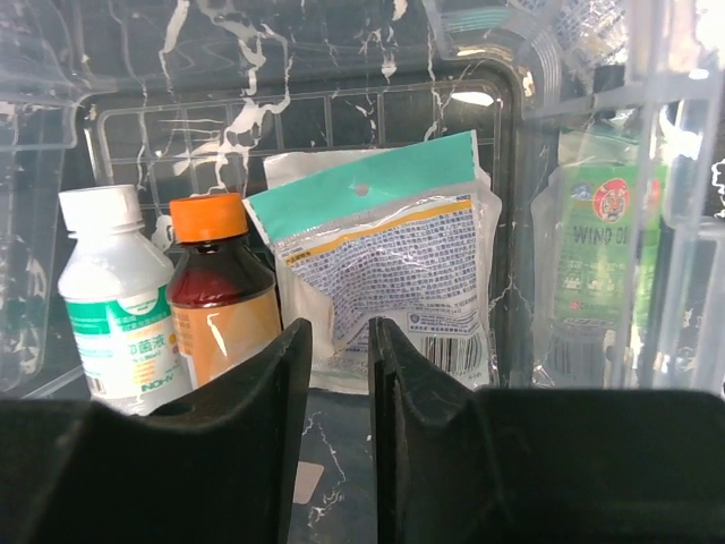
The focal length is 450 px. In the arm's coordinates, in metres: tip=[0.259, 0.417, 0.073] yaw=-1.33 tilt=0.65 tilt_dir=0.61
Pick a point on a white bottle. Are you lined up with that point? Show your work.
White bottle: pixel (114, 278)
Going straight down, the gripper lands at: (353, 307)
Gap right in the picture ≈ -0.098 m
Gap up in the picture ≈ 0.005 m
Picture right, in the arm's axes = (cos(yaw), sin(yaw)) = (cos(-1.33), sin(-1.33)) = (0.238, -0.971)
Picture up, in the arm's axes = (-sin(yaw), cos(yaw)) = (0.971, 0.238)
Move = gap right × picture right + gap up × picture up = -0.098 × (0.238, -0.971) + 0.005 × (0.971, 0.238) = (-0.018, 0.096) m
Target = tip + move = (0.259, 0.417) + (-0.018, 0.096) = (0.241, 0.513) m
Length of the move = √((-0.018)² + 0.096²) = 0.098 m
Lined up (within 0.02 m)? 0.098 ≥ 0.02, so no
